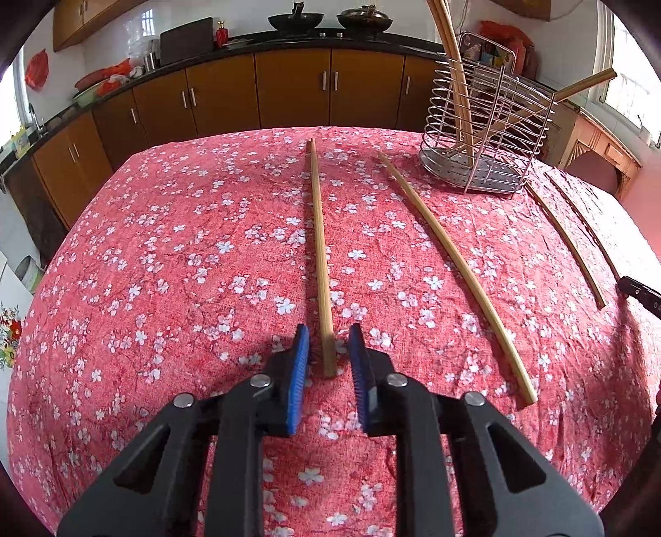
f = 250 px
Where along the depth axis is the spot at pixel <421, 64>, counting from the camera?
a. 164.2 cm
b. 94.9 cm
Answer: b
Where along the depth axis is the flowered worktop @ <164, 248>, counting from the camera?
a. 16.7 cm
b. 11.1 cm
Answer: a
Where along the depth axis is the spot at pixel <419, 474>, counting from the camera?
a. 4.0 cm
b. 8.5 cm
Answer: a
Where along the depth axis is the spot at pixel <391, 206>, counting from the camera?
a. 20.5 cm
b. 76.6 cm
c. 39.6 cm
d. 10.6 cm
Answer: a
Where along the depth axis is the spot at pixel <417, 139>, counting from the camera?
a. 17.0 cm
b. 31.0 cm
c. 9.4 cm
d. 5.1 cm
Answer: b
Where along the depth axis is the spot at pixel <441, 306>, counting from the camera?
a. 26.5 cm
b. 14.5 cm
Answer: b
